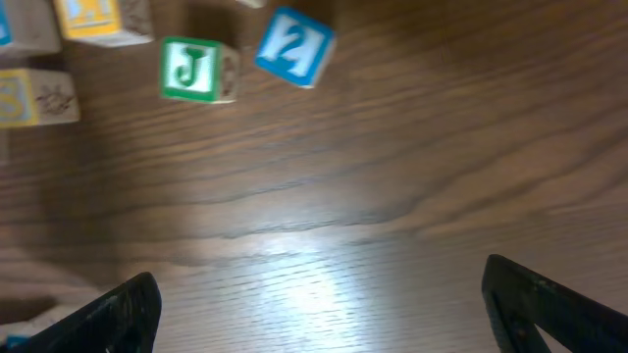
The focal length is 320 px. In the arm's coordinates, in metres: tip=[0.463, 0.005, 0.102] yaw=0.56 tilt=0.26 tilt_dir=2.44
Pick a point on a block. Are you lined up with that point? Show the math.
Block: pixel (297, 45)
Going straight down, the gripper lands at: (326, 198)
Gap right in the image ≈ -0.013 m
Gap up in the image ≈ 0.085 m
Image right, in the arm's axes = (cos(yaw), sin(yaw)) = (cos(0.56), sin(0.56)) = (0.847, 0.531)
Image up, in the arm's axes = (-sin(yaw), cos(yaw)) = (-0.531, 0.847)
Move = gap right × image right + gap up × image up = -0.013 × (0.847, 0.531) + 0.085 × (-0.531, 0.847) = (-0.056, 0.065) m
Goal = tip + move = (0.463, 0.005) + (-0.056, 0.065) = (0.407, 0.070) m
Distance to move = √((-0.056)² + 0.065²) = 0.086 m
Lined up (within 0.02 m)? 0.086 ≥ 0.02, so no
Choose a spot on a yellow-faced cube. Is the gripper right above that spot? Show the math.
Yellow-faced cube: pixel (101, 23)
Going straight down, the gripper lands at: (326, 198)
Gap right in the image ≈ -0.112 m
Gap up in the image ≈ 0.098 m
Image right, in the arm's axes = (cos(yaw), sin(yaw)) = (cos(0.56), sin(0.56)) = (0.847, 0.531)
Image up, in the arm's axes = (-sin(yaw), cos(yaw)) = (-0.531, 0.847)
Move = gap right × image right + gap up × image up = -0.112 × (0.847, 0.531) + 0.098 × (-0.531, 0.847) = (-0.147, 0.024) m
Goal = tip + move = (0.463, 0.005) + (-0.147, 0.024) = (0.316, 0.029) m
Distance to move = √((-0.147)² + 0.024²) = 0.149 m
Lined up (within 0.02 m)? 0.149 ≥ 0.02, so no
